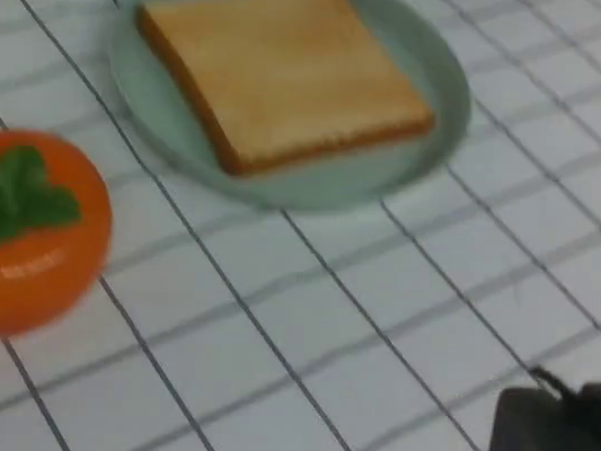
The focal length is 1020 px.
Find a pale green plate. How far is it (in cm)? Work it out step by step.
Location: (332, 183)
Endpoints: (116, 25), (459, 144)
Size in the image = √((459 − 116)² + (144 − 25)²) = 363 px
Actual size ≈ 18.2 cm
Distance = focal length × actual size ÷ size in the image = 1020 × 18.2 ÷ 363 = 51.1 cm
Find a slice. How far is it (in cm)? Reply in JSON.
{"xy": [291, 81], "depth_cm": 49.0}
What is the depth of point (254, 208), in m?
0.472
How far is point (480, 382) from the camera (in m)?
0.435
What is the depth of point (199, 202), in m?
0.467
